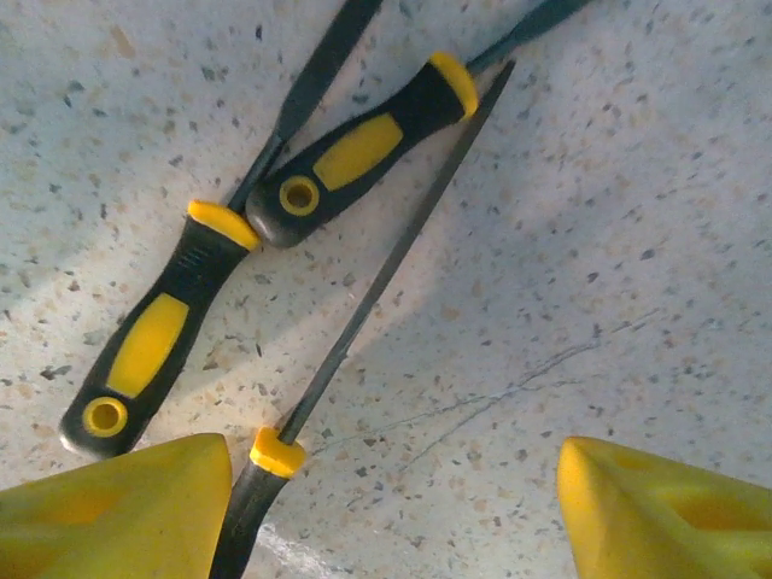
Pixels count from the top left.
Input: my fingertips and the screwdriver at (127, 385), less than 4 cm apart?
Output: Nope.
